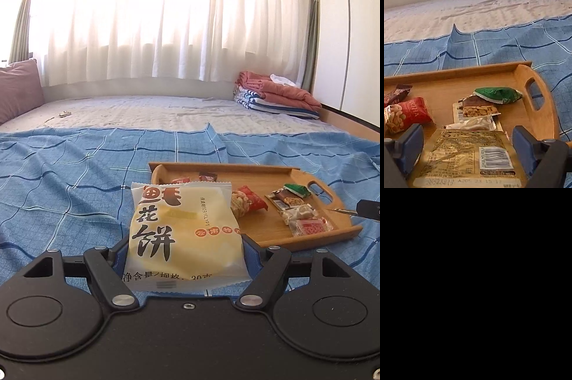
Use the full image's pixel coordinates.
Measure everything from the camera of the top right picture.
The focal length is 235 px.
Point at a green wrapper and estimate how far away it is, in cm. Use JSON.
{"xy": [498, 95], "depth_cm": 35.6}
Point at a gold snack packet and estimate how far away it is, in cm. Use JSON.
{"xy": [468, 154], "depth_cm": 12.3}
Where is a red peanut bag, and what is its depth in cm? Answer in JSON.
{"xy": [405, 115], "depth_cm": 32.8}
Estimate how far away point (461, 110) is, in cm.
36.5
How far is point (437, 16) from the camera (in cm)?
108.5
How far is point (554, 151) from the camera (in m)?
0.082
